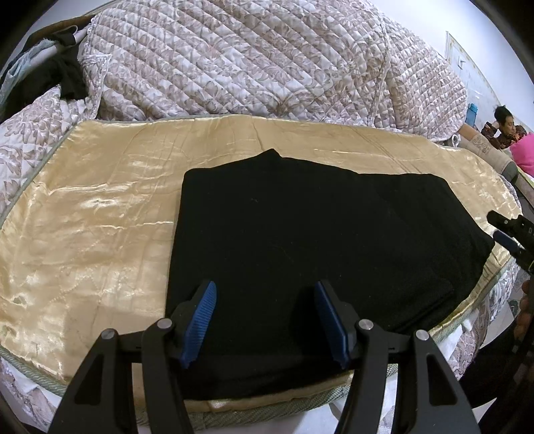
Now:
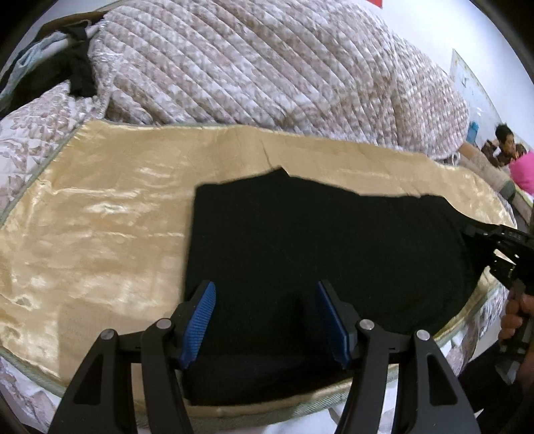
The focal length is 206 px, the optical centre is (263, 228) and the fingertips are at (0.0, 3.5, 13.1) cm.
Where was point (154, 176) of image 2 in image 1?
[146, 168]
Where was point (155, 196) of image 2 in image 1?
[146, 188]
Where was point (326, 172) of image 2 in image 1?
[322, 154]
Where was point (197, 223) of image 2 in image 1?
[185, 208]
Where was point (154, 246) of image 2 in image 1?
[143, 236]
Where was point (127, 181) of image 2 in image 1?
[120, 175]
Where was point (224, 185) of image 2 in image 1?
[213, 169]
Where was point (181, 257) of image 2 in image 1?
[170, 244]
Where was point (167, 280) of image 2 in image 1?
[154, 268]
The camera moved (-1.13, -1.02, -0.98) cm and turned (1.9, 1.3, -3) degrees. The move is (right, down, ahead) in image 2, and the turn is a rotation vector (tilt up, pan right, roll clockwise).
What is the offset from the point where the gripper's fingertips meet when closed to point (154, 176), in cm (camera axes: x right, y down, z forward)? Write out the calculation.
Match in image 1: (146, 168)
Lens distortion: too large to triangulate
Depth by eye ≈ 25.2 cm
Right of the camera ≈ -15.2 cm
Down from the camera ≈ -7.4 cm
From the fingertips = (right, down, depth) - fingertips = (-15.2, -7.4, 25.2) - (0.0, 3.5, 13.1) = (-15.2, -10.9, 12.1) cm
Would the fingertips close on that exact spot? no
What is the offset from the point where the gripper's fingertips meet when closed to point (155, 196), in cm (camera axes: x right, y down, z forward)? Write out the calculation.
Match in image 1: (146, 188)
Lens distortion: too large to triangulate
Depth by eye ≈ 22.5 cm
Right of the camera ≈ -13.3 cm
Down from the camera ≈ -4.0 cm
From the fingertips = (right, down, depth) - fingertips = (-13.3, -4.0, 22.5) - (0.0, 3.5, 13.1) = (-13.3, -7.5, 9.4) cm
Would the fingertips close on that exact spot? no
